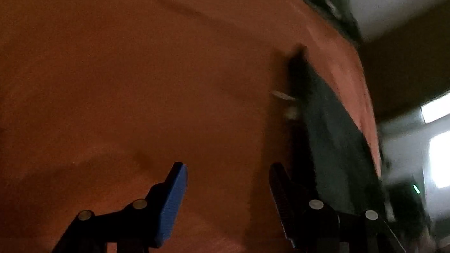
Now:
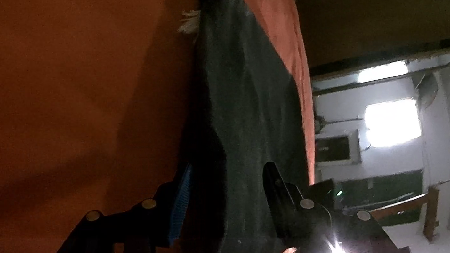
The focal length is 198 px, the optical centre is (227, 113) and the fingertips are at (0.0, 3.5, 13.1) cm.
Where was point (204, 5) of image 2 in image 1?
[298, 93]
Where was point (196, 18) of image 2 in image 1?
[295, 105]
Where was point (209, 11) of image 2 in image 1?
[303, 98]
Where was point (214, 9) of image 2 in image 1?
[305, 95]
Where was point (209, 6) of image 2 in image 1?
[302, 93]
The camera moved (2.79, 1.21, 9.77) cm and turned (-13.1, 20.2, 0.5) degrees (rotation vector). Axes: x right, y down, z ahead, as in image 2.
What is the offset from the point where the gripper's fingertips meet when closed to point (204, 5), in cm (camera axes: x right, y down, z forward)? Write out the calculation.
Same point in image 1: (298, 93)
Lens distortion: too large to triangulate
Estimated depth ≈ 21.1 cm
Right of the camera ≈ -2.8 cm
Down from the camera ≈ -13.1 cm
Offset = (right, down, depth) - fingertips = (-2.8, -13.1, 21.1) - (0.0, 3.5, 13.1) = (-2.8, -16.6, 8.0) cm
Between the fingers? no
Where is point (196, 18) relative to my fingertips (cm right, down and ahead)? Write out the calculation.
Same point in image 1: (295, 105)
Lens distortion: too large to triangulate
Estimated depth ≈ 20.5 cm
Right of the camera ≈ -3.5 cm
Down from the camera ≈ -10.9 cm
Offset = (right, down, depth) - fingertips = (-3.5, -10.9, 20.5) - (0.0, 3.5, 13.1) = (-3.5, -14.4, 7.4) cm
Between the fingers? no
